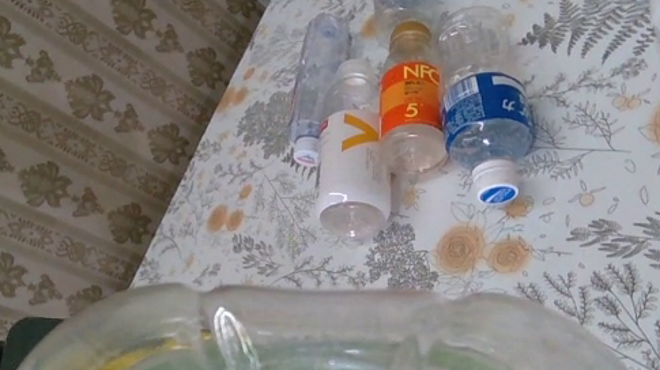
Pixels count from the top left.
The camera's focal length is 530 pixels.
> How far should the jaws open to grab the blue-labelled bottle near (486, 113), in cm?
~6.0 centimetres
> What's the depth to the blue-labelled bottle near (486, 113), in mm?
~381 millimetres
